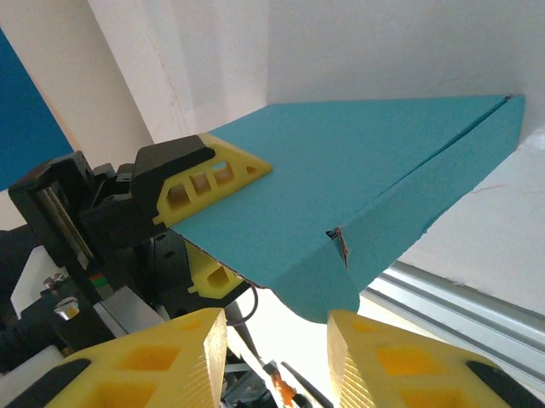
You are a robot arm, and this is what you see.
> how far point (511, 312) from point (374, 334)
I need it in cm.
About 20.0 cm.
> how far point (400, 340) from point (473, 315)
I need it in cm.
About 21.7 cm.
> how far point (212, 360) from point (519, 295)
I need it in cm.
About 21.1 cm.
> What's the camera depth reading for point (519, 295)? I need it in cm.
About 20.6 cm.
